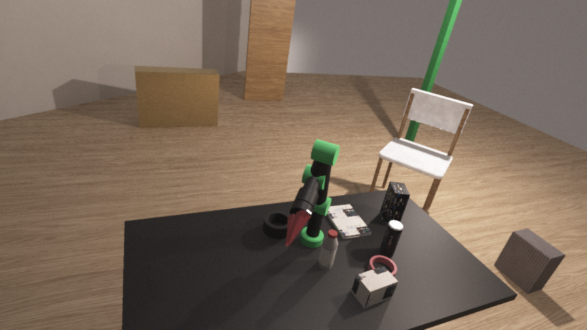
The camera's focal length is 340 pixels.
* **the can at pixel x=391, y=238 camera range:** 1.2 m
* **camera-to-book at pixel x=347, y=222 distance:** 1.4 m
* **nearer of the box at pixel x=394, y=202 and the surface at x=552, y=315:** the box at pixel x=394, y=202
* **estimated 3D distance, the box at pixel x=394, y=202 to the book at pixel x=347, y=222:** 0.2 m
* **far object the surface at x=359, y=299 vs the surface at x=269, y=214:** the surface at x=269, y=214
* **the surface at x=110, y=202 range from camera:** 2.2 m
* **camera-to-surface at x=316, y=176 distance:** 1.1 m
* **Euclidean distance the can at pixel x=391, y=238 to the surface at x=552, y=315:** 1.4 m
